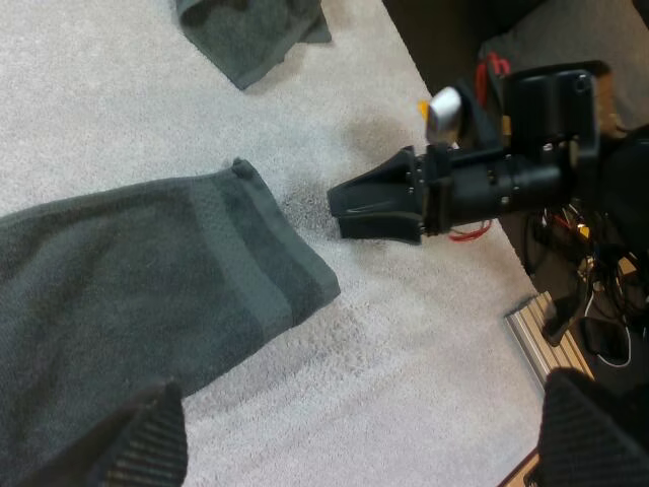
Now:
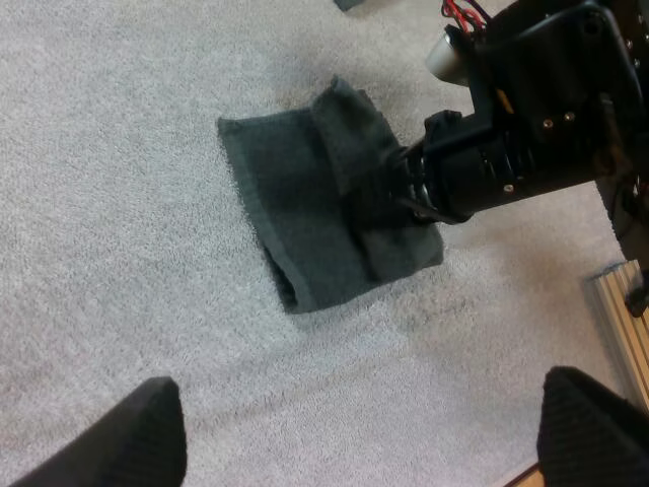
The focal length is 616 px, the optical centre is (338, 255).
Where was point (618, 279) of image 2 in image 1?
[532, 312]
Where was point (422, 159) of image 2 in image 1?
moved
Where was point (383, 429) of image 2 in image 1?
out of view
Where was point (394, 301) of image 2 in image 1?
[321, 364]
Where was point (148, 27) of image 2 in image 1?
[44, 126]
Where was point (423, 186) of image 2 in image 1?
moved
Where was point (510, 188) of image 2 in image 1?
moved
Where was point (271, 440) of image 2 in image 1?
out of view
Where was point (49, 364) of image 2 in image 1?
out of view
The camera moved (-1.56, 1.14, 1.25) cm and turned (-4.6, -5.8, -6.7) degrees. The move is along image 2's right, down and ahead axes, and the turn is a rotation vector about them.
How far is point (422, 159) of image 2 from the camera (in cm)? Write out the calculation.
In image 1: it moved, so can't triangulate
Depth ≈ 39.2 cm
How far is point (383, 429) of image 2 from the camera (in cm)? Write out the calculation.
In image 1: out of view, so can't triangulate
Depth ≈ 45.6 cm
